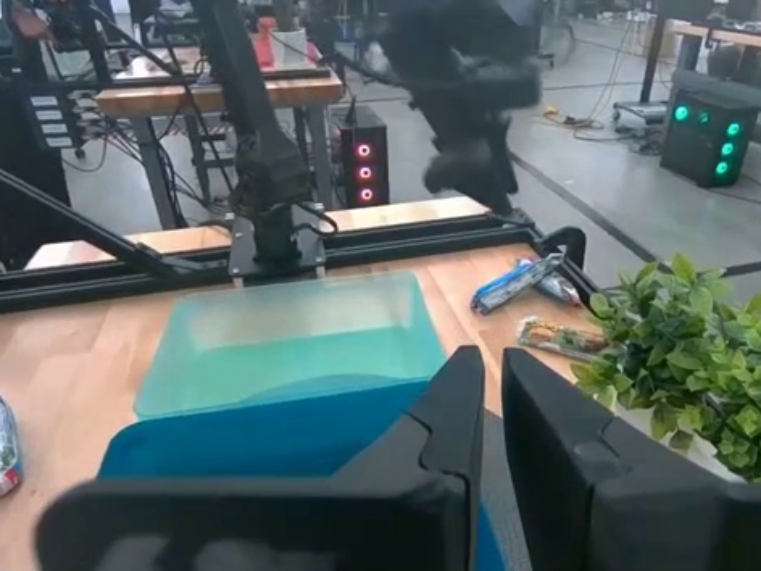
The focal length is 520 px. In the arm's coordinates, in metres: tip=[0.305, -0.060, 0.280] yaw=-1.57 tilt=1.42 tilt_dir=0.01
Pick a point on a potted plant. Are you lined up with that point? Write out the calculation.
Potted plant: at (695, 363)
Going straight down, the gripper lands: below the image
Error right in the image ≈ 0.175 m
Error up in the image ≈ 0.220 m
Image right, in the arm's axes = (cos(yaw), sin(yaw)) = (cos(-1.57), sin(-1.57)) = (0.001, -1.000)
Image up, in the arm's axes = (-sin(yaw), cos(yaw)) = (1.000, 0.001)
Move = error right × image right + error up × image up = 0.175 × (0.001, -1.000) + 0.220 × (1.000, 0.001) = (0.220, -0.175) m
New position = tip + move = (0.305, -0.060) + (0.220, -0.175) = (0.525, -0.235) m
Distance to move = √(0.220² + (-0.175)²) = 0.281 m
Lined up (within 0.02 m)? 0.281 ≥ 0.02, so no
